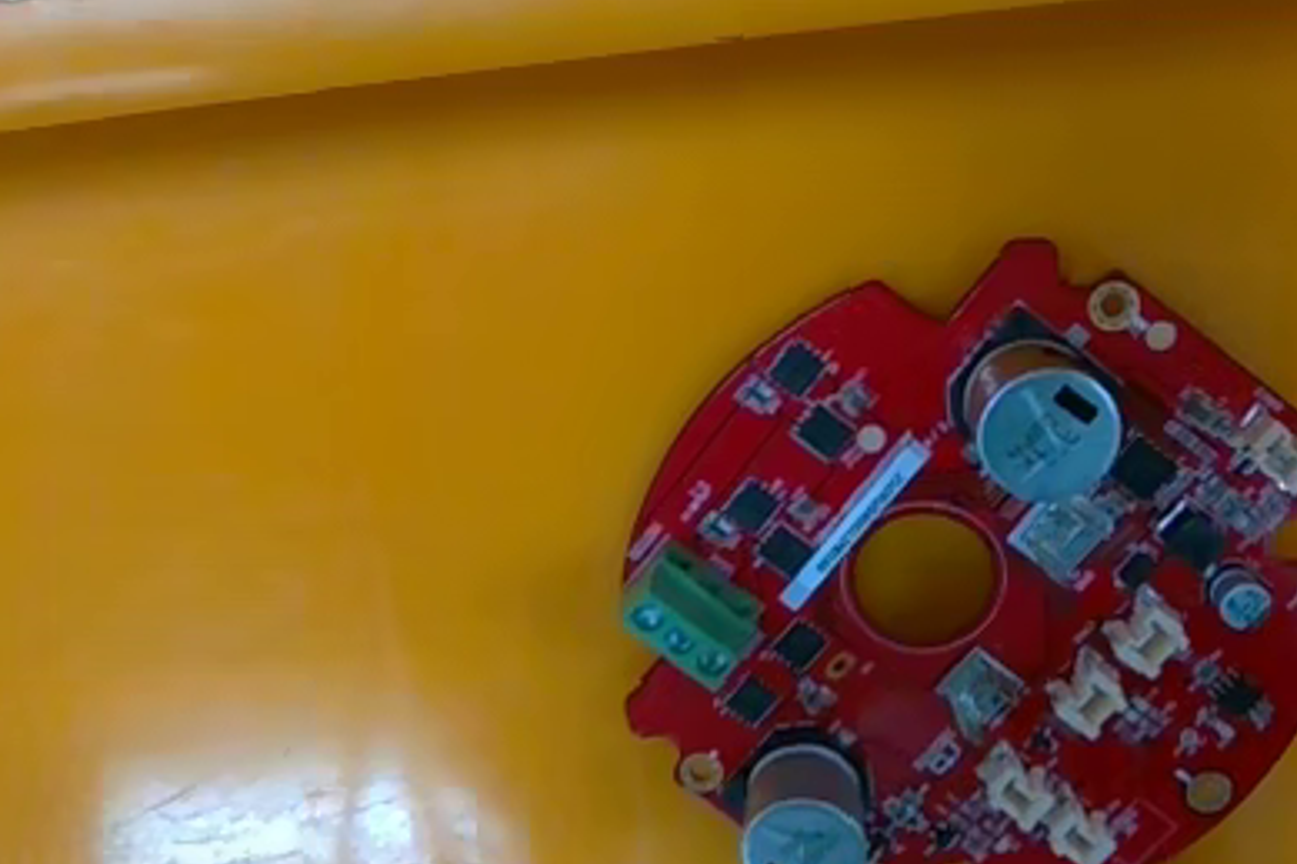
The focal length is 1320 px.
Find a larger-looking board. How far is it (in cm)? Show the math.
Position in the image: (975, 585)
Edges: (706, 800), (1255, 381)
Apparent size = √((1255 − 706)² + (800 − 381)²) = 691 px
Actual size ≈ 9.2 cm
Depth = focal length × actual size ÷ apparent size = 1320 × 9.2 ÷ 691 = 17.6 cm
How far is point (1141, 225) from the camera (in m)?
0.162
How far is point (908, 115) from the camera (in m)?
0.157
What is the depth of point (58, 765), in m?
0.192
